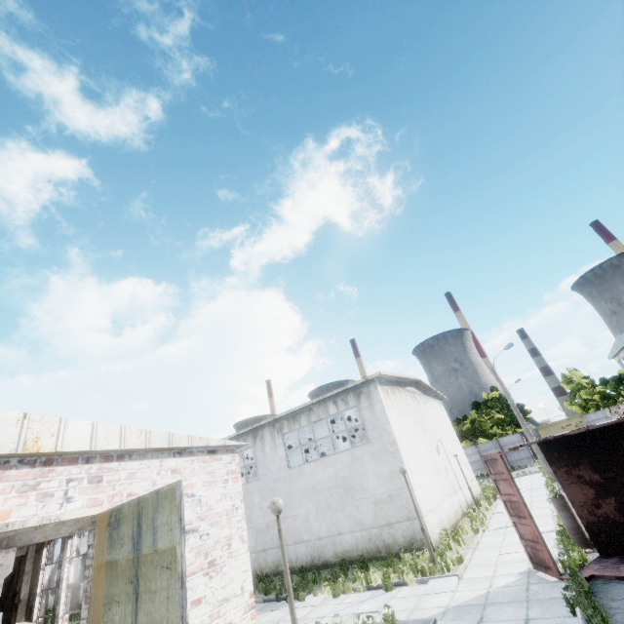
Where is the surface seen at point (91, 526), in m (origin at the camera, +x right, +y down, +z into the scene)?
(-4.00, 3.89, 5.65)

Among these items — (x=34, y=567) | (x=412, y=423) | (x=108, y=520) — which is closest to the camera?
(x=108, y=520)

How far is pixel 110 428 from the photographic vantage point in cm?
620

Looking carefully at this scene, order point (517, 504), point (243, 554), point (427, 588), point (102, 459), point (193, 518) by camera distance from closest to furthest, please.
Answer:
point (102, 459)
point (193, 518)
point (243, 554)
point (517, 504)
point (427, 588)

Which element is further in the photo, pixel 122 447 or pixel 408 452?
pixel 408 452

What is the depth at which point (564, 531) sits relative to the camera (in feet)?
35.0

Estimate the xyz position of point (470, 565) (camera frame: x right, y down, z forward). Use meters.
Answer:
(5.52, 8.82, 10.88)

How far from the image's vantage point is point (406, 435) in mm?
17375

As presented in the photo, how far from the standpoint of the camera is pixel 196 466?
7.60m

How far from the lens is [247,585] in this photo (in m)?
7.26

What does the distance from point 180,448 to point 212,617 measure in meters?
3.35

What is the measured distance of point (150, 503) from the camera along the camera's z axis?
4652 millimetres

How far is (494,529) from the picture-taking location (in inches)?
567

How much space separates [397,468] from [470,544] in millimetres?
3944

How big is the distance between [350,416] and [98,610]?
2569 cm

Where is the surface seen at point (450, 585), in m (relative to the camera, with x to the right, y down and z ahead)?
(4.23, 8.32, 9.49)

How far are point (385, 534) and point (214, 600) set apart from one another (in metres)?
10.9

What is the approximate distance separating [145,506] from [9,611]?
598 inches

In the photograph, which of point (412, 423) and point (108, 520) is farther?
point (412, 423)

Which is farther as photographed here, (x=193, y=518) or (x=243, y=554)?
(x=243, y=554)

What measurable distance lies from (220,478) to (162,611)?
4158 millimetres

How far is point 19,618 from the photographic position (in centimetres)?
1158

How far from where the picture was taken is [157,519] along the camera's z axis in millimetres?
4449
